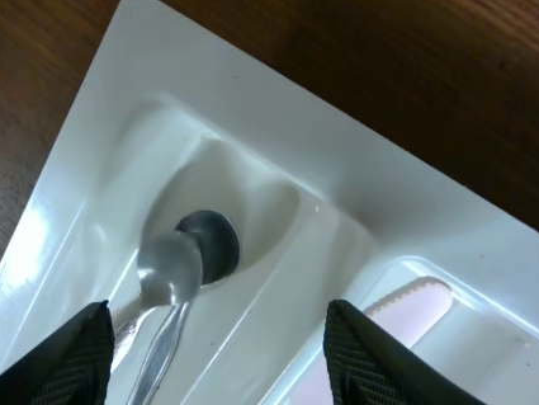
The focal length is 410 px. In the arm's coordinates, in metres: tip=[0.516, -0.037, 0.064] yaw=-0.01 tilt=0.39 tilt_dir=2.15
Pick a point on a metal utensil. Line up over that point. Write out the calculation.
Metal utensil: pixel (176, 271)
Spot straight below the gripper: (258, 240)
Error right in the picture ≈ -0.024 m
Error up in the picture ≈ -0.005 m
Picture right, in the arm's axes = (cos(yaw), sin(yaw)) = (cos(-0.01), sin(-0.01)) = (1.000, -0.010)
Picture up, in the arm's axes = (-sin(yaw), cos(yaw)) = (0.010, 1.000)
Move = error right × picture right + error up × picture up = -0.024 × (1.000, -0.010) + (-0.005) × (0.010, 1.000) = (-0.024, -0.005) m
Target = tip + move = (0.516, -0.037) + (-0.024, -0.005) = (0.492, -0.042) m
Length of the move = √((-0.024)² + (-0.005)²) = 0.025 m
Already lined up (within 0.02 m)? 0.025 ≥ 0.02, so no
